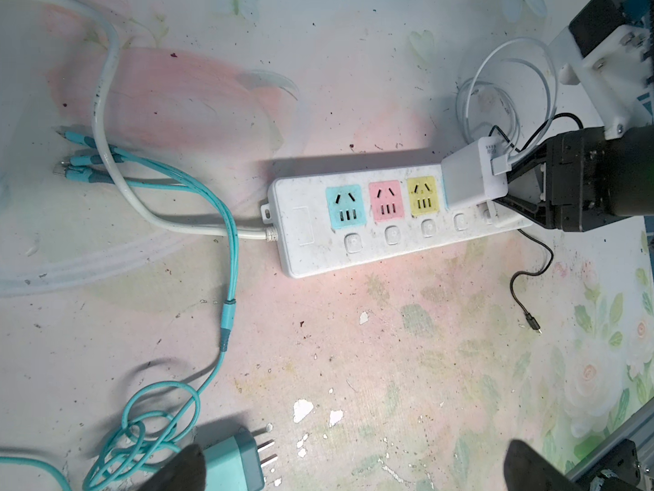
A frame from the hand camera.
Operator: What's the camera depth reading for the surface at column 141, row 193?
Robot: 249 mm
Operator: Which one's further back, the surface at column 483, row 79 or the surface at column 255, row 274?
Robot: the surface at column 483, row 79
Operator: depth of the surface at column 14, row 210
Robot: 226 mm
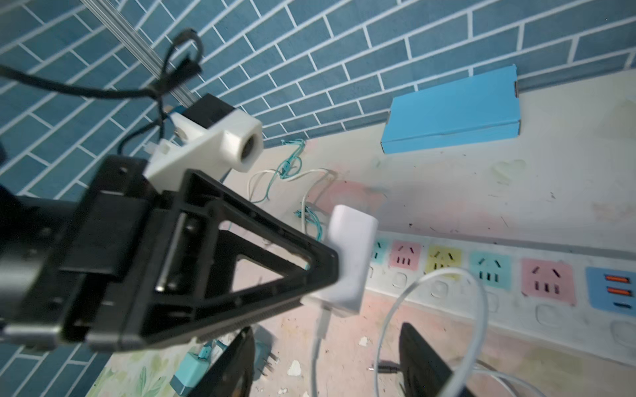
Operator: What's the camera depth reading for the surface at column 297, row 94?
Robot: 553 mm
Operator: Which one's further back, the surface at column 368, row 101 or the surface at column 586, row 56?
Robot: the surface at column 368, row 101
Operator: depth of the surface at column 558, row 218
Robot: 249 mm
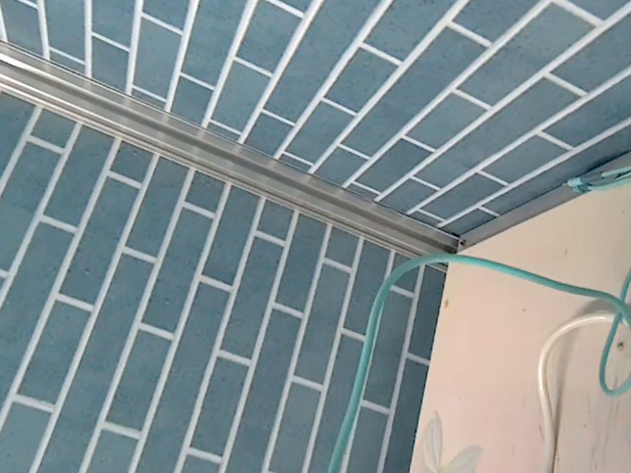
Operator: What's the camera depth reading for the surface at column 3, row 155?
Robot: 635 mm
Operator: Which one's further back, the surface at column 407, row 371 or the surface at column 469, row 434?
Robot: the surface at column 407, row 371
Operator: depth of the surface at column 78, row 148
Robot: 660 mm
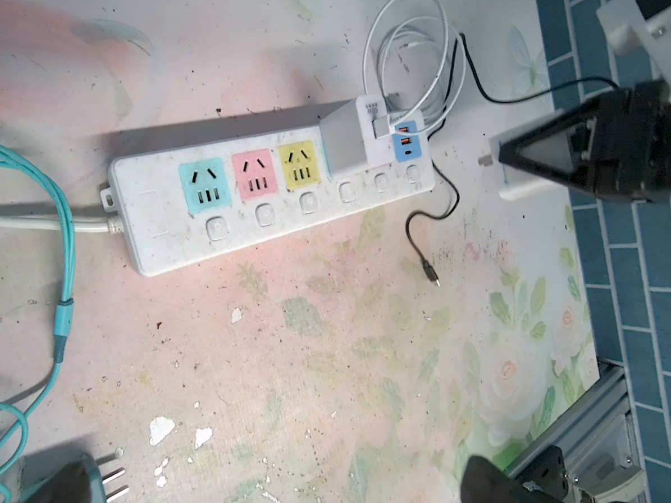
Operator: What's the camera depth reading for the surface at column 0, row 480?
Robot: 210 mm
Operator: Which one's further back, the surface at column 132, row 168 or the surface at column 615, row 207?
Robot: the surface at column 615, row 207
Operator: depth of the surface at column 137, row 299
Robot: 260 mm
